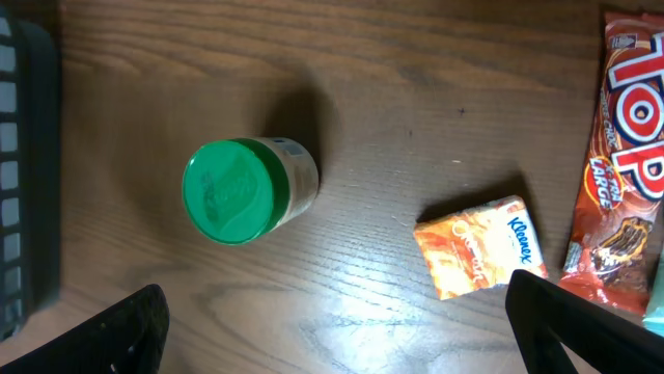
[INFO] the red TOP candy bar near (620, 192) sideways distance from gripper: 0.168 m to the right.
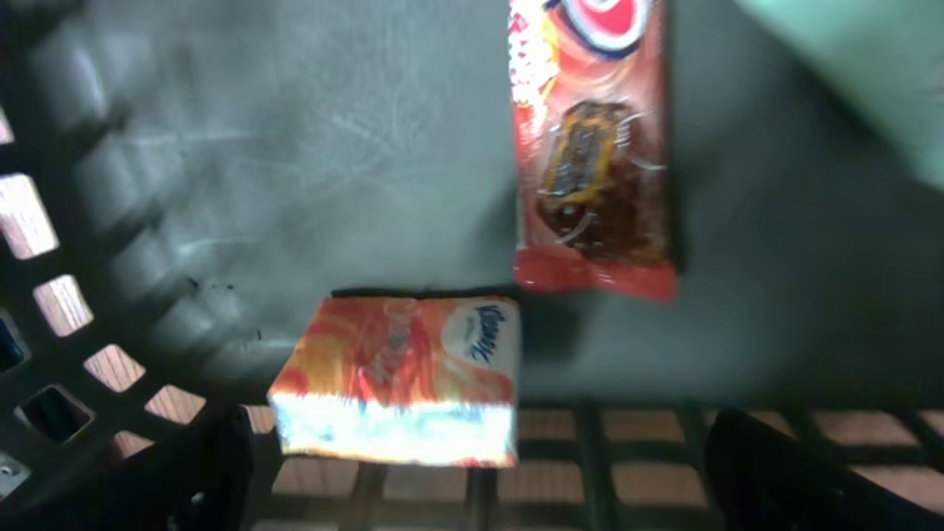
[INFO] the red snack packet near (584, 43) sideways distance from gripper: 0.030 m to the right.
